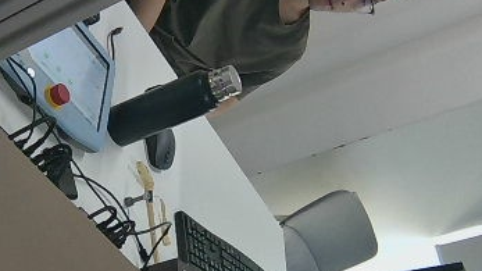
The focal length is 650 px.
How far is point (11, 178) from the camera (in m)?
0.638
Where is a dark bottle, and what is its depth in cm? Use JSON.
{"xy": [186, 97], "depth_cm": 101.6}
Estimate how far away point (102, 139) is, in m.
0.977
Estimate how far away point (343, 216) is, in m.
2.316
